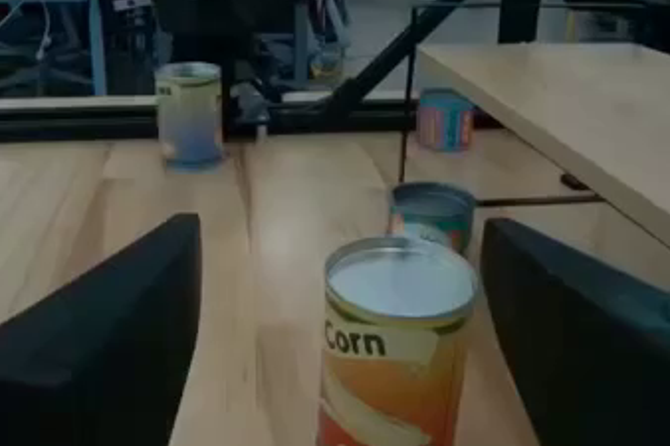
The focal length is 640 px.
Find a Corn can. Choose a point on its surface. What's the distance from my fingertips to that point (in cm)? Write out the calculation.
Where the fingertips would meet: at (357, 253), depth ≈ 11.0 cm
Corn can: at (189, 82), depth ≈ 62.0 cm
Forward = object depth − fingertip depth = 62.0 − 11.0 = 51.0 cm
Right of the fingertips ≈ -11.5 cm
Down from the fingertips ≈ -7.6 cm
Straight-line distance = √(forward² + right² + down²) = √(51.0² + (-11.5)² + (-7.6)²) = 52.8 cm
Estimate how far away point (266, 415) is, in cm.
33.6
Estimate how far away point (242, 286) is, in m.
0.454
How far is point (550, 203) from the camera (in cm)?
58.6
